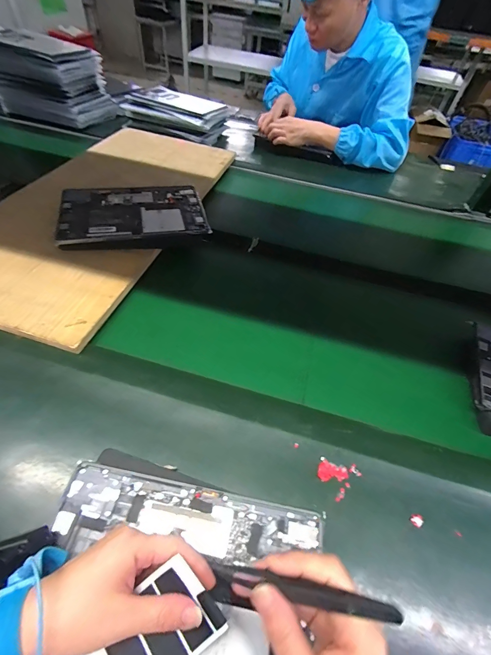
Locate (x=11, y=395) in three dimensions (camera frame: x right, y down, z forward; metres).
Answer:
(-0.300, 0.087, 0.389)

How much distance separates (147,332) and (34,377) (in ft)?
0.528

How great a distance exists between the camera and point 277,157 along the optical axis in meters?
0.909

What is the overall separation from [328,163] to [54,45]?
0.824 metres

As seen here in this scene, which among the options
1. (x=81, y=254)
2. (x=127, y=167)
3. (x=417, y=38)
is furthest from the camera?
(x=417, y=38)

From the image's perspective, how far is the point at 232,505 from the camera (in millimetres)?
308

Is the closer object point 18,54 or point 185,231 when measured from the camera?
point 185,231

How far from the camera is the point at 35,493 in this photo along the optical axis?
334 millimetres

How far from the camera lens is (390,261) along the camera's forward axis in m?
0.977

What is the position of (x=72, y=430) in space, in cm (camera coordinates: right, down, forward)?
(-20.8, 12.3, 36.4)

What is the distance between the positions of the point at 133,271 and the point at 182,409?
265 mm

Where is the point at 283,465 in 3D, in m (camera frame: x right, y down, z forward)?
(0.045, 0.161, 0.356)

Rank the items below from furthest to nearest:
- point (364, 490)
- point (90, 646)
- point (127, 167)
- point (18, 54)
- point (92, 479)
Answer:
point (18, 54) > point (127, 167) > point (364, 490) > point (92, 479) > point (90, 646)

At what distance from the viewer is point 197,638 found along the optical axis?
0.212 m

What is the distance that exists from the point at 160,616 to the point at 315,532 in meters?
0.159

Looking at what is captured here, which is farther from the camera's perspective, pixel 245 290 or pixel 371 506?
pixel 245 290

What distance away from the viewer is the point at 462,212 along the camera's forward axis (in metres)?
0.763

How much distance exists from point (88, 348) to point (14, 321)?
106 millimetres

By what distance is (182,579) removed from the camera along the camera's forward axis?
21.9 cm

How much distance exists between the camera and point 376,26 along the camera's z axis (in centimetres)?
83.2

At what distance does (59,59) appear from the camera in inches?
28.60

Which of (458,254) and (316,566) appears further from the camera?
(458,254)

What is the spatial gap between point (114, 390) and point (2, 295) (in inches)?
9.65
